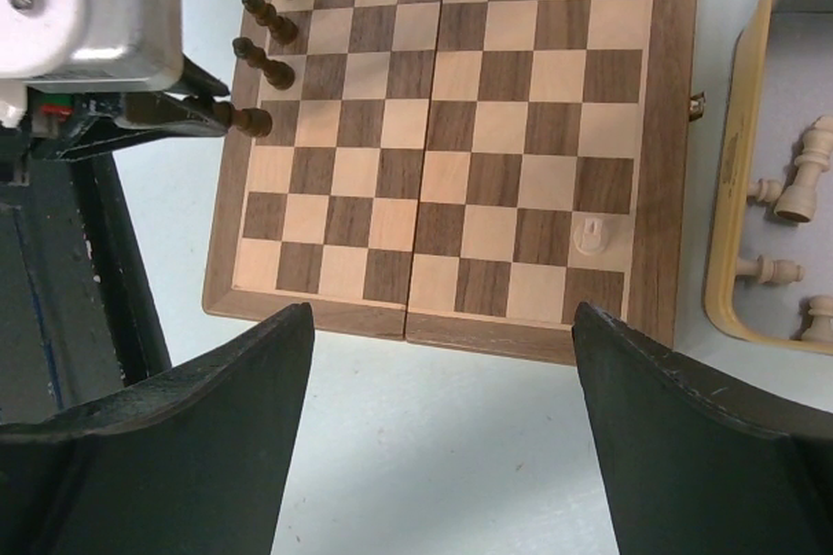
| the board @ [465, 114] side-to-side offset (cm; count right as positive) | 1.2 |
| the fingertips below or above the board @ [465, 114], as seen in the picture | below |
